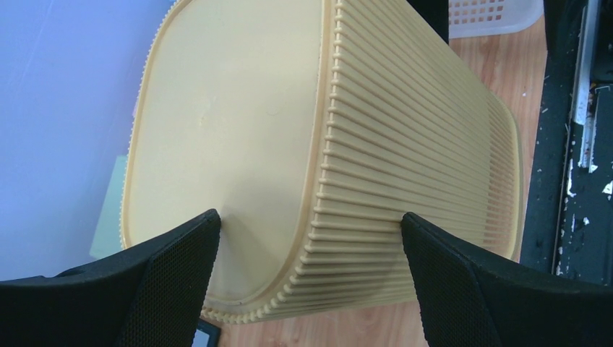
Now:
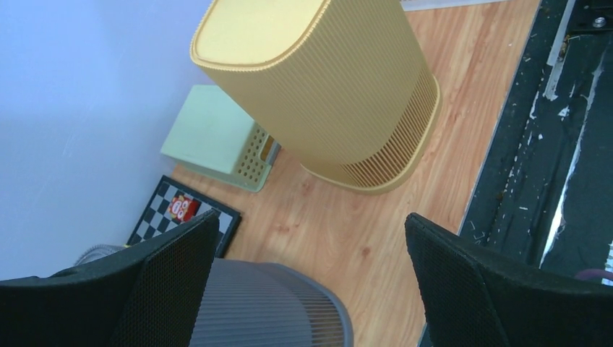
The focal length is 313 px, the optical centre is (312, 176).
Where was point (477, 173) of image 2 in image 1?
hidden
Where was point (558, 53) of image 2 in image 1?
[586, 106]
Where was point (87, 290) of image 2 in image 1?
on the gripper
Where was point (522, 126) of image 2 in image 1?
[556, 203]
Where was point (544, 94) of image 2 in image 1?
[580, 163]
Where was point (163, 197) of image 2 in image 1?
hidden
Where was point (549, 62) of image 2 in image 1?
[577, 120]
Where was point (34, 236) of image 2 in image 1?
out of view
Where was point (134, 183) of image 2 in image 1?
hidden
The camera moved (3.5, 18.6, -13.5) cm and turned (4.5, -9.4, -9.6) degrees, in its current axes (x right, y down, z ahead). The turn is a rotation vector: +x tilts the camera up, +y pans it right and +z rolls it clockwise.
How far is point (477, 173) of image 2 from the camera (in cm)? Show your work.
In image 1: hidden, so can't triangulate
Depth by eye ≈ 44.7 cm
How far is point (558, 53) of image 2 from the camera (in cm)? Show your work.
In image 1: (586, 106)
Lens distortion: small
Corrected for the turn = (586, 106) rotated by (-4.5, 9.4, 9.6) degrees = (697, 180)
Shift in x = 697 - 558 = 139 px
Pixels from centre = 697 - 312 = 385 px
Depth = (focal length * move right - pixels from centre * move ahead) / shift = (313 * 3.5 - 385 * (-13.5)) / 139 = (1095.5 - (-5197.5)) / 139 = 6293 / 139 = 45.3 cm
